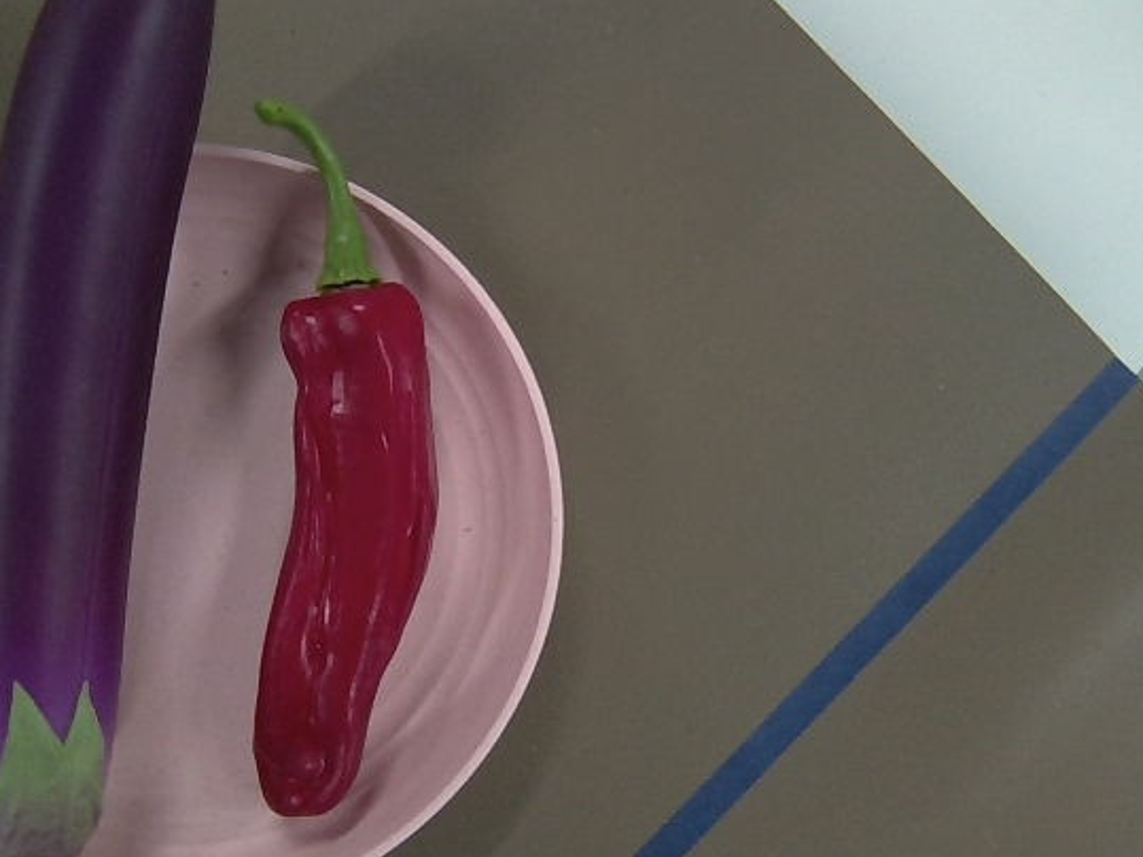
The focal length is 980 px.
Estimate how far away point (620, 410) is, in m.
0.29
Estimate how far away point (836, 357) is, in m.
0.29
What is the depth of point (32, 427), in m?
0.22
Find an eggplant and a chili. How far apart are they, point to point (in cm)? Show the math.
Eggplant: pixel (73, 416), depth ≈ 22.3 cm
Chili: pixel (350, 546), depth ≈ 24.2 cm
Difference in the image plane ≈ 6.7 cm
Depth difference = 24.2 - 22.3 = 1.9 cm
Distance = √(difference in the image plane² + depth difference²) = √(6.7² + 1.9²) = 7.0 cm
